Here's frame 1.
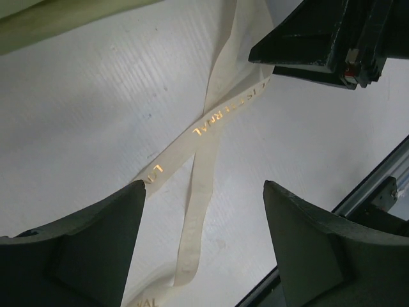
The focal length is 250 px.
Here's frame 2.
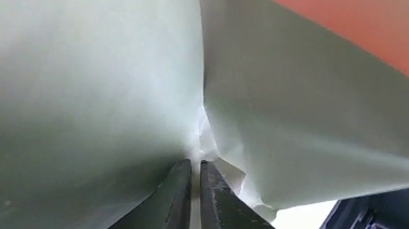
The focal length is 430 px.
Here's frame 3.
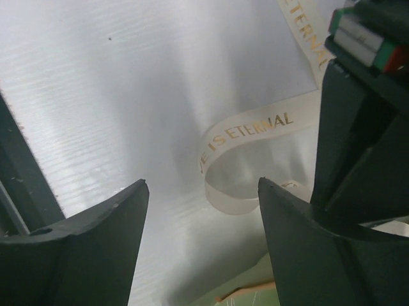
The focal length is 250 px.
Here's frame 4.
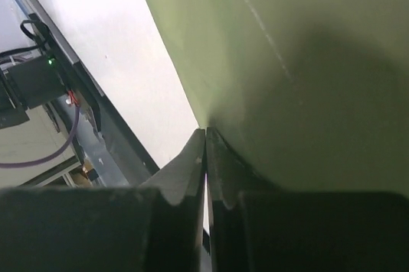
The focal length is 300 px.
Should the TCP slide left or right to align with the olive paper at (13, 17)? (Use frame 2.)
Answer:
For alignment with the olive paper at (13, 17), the direction of travel is left.
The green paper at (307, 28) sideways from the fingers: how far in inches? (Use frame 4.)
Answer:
The lateral move that lines the hand up with the green paper at (307, 28) is 1.1 in to the right.
